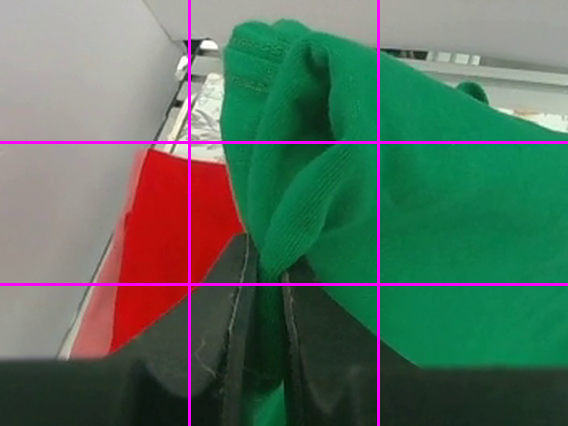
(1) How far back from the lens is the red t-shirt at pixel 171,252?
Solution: 0.421 m
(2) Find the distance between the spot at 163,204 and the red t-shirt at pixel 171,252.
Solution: 0.035 m
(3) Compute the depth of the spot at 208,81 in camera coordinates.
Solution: 0.558 m
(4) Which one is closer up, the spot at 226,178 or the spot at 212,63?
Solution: the spot at 226,178
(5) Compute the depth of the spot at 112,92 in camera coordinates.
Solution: 0.531 m
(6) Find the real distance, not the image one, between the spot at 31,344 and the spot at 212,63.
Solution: 0.292 m
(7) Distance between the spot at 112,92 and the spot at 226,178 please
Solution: 0.160 m
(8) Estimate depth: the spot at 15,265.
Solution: 0.465 m
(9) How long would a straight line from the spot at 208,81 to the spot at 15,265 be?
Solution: 0.224 m
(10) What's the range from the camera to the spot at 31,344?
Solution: 0.495 m
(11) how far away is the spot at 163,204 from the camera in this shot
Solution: 0.434 m
